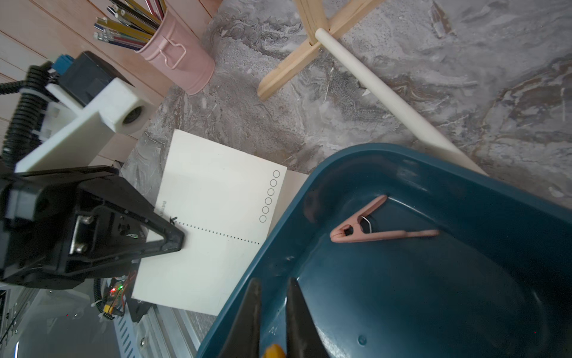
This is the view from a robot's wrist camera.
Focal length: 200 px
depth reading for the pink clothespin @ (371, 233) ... 17.3 centimetres.
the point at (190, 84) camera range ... 42.0 centimetres.
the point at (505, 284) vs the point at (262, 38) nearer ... The point at (505, 284).
